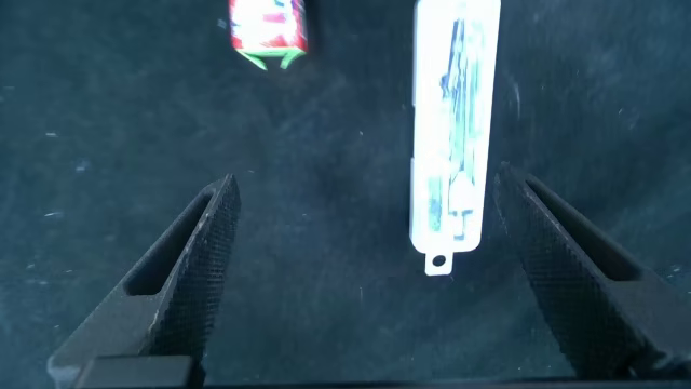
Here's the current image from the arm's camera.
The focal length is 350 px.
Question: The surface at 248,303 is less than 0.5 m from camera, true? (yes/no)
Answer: Yes

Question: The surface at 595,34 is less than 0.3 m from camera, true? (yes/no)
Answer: Yes

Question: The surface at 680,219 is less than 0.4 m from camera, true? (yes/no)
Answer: Yes

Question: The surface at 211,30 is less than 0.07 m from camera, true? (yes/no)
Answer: No

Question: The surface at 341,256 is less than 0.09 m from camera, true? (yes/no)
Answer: No

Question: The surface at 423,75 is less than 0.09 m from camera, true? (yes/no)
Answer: No

